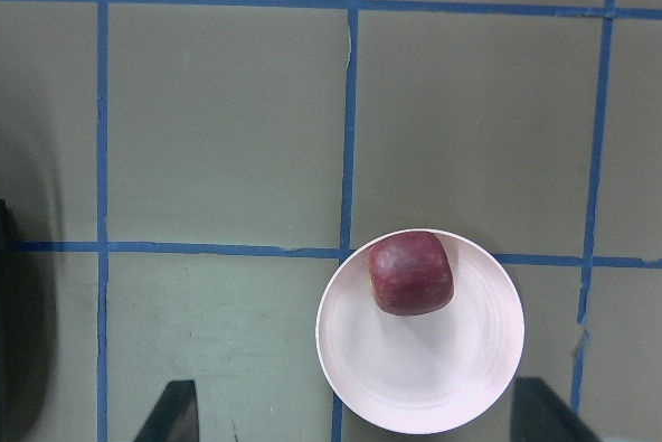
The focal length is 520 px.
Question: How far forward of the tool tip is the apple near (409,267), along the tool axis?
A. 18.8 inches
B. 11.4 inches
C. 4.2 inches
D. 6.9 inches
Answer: B

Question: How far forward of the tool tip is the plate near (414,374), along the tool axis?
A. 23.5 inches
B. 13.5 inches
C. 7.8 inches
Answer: B

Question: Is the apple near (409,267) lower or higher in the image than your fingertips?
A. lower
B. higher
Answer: B

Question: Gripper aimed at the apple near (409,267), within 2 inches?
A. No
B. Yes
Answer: A

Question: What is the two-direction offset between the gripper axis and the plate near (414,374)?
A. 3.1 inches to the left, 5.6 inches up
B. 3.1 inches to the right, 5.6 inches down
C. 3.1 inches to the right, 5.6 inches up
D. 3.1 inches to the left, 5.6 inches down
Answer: B

